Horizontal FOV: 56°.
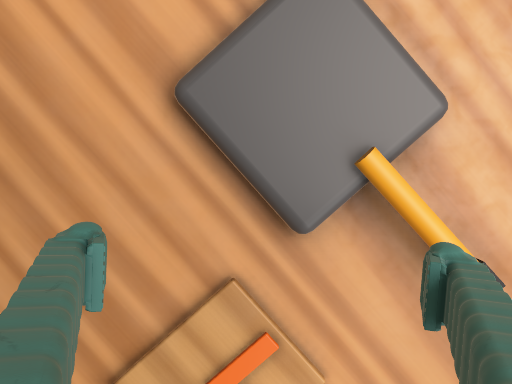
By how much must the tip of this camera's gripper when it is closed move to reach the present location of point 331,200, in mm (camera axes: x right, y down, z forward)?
(65, -40, 143)

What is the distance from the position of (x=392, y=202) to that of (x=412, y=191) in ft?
0.065

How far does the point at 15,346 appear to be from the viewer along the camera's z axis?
0.127m

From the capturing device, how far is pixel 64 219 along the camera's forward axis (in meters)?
0.478

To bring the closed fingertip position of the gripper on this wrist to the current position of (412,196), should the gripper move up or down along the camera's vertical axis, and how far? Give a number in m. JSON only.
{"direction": "up", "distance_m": 0.044}

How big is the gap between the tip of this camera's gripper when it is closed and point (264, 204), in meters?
0.180

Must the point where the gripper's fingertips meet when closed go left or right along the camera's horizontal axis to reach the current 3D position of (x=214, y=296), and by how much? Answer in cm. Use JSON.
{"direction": "left", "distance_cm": 4.6}

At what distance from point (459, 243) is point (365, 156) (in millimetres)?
116

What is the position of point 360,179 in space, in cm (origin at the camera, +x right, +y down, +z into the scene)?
(9.6, -1.1, 44.1)

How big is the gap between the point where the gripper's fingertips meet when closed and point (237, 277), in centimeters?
18.8

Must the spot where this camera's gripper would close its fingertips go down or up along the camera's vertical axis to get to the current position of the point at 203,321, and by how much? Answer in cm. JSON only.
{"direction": "down", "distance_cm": 7.9}

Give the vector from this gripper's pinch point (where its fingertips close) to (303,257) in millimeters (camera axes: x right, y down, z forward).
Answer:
(43, 17, 181)

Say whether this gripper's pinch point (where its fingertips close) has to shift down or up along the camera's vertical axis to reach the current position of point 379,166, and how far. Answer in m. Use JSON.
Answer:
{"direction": "up", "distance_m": 0.070}

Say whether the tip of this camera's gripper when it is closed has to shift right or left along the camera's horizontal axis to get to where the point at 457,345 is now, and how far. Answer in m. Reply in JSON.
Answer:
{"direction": "right", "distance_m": 0.076}

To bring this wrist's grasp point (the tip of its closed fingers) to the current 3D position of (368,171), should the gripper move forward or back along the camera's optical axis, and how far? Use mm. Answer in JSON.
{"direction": "forward", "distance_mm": 126}

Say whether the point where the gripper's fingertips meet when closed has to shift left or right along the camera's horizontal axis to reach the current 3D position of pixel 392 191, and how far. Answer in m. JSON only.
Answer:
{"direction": "right", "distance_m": 0.116}

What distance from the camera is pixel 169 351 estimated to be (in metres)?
0.474

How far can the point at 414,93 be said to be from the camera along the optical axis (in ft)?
1.423

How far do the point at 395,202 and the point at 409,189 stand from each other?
1.7 centimetres

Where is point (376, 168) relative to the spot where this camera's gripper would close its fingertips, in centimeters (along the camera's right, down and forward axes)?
(10.1, -6.9, 12.2)
